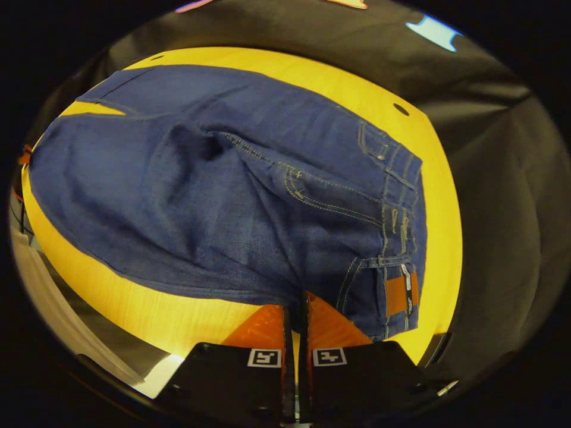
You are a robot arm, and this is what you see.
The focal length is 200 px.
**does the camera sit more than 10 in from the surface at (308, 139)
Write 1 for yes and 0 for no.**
0

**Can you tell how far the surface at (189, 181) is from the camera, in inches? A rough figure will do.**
6 in

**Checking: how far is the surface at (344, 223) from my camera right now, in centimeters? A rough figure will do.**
16 cm

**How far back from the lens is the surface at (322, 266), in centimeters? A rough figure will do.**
14 cm

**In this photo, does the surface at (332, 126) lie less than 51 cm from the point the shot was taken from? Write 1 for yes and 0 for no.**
1

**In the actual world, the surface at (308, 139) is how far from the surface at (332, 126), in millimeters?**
48 mm

